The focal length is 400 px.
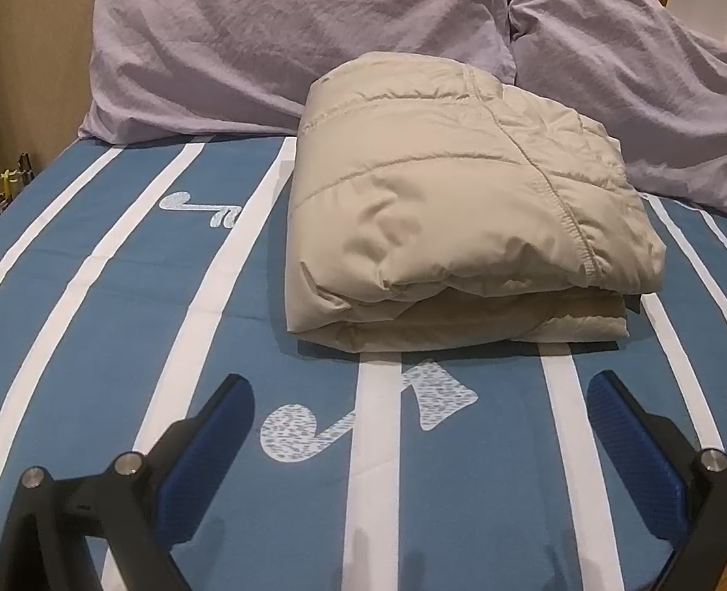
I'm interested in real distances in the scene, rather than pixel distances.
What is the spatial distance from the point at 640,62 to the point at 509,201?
418 mm

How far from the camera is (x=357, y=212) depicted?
237mm

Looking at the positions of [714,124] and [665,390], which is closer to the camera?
[665,390]

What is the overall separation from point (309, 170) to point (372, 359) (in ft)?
0.447

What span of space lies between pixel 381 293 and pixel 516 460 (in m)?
0.131

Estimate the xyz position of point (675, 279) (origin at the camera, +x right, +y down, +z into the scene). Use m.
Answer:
(0.346, -0.012, 0.350)

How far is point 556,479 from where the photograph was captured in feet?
0.676

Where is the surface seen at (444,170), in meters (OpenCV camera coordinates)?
(0.049, -0.078, 0.237)

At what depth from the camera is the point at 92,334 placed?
0.253 m

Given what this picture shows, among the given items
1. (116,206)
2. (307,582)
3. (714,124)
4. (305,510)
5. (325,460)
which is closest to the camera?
(307,582)

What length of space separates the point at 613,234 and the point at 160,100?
21.18 inches

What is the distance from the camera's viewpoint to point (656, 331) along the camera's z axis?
0.294m

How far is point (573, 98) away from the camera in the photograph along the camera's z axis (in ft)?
1.419

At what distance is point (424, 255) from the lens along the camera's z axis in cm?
22.0

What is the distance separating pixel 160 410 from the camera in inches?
8.76

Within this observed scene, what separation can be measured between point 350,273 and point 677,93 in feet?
1.850

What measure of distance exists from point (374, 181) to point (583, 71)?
1.277 feet

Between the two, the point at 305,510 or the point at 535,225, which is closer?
the point at 305,510

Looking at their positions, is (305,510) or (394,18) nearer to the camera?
(305,510)

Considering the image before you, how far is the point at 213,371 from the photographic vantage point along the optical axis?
24.7cm

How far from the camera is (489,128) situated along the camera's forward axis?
277 mm

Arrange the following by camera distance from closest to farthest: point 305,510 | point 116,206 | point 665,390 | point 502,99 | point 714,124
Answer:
1. point 305,510
2. point 665,390
3. point 502,99
4. point 116,206
5. point 714,124

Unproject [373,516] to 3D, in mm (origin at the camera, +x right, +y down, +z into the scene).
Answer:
(2, 118, 192)
